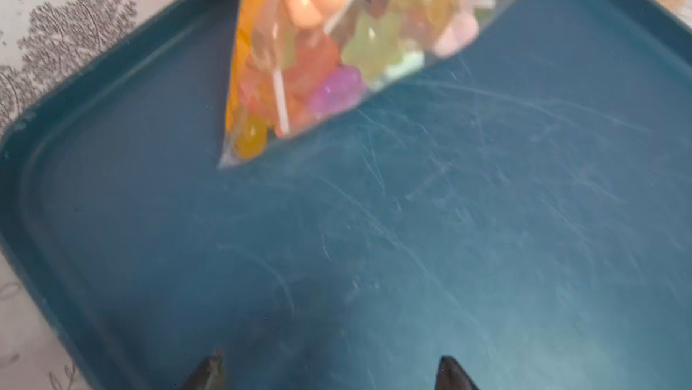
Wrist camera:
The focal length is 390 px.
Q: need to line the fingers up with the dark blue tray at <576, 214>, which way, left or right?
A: Right
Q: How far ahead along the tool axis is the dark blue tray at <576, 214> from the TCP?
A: About 65 millimeters
